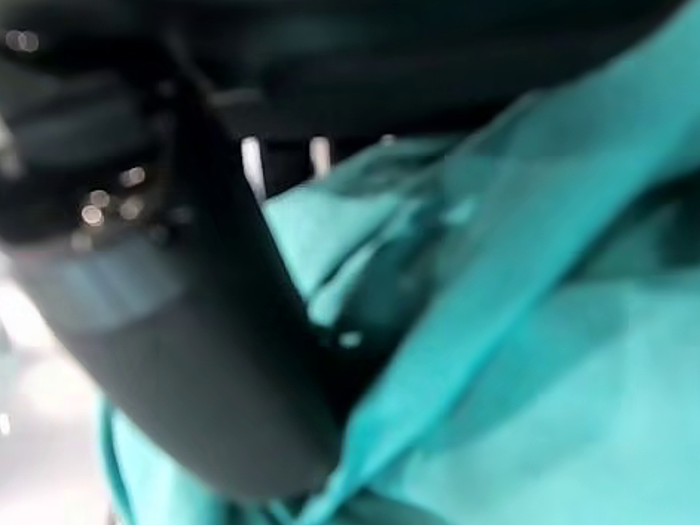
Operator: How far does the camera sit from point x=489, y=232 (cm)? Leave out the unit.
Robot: 7.4
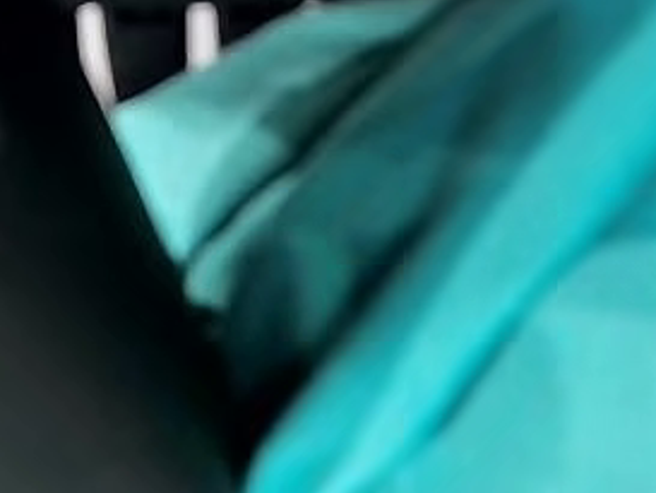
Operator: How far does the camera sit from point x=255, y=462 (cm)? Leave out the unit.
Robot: 8.2
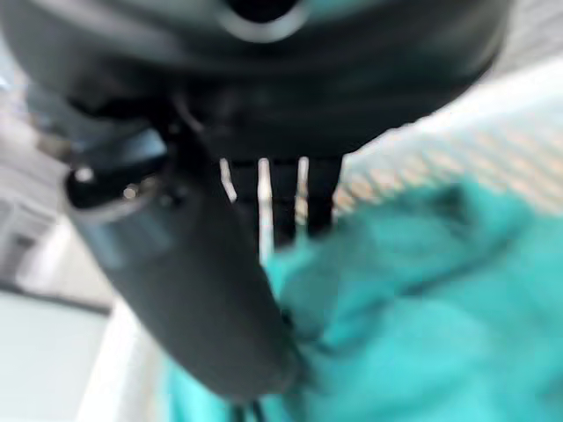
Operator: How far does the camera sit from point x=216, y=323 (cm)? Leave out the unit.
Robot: 6.5
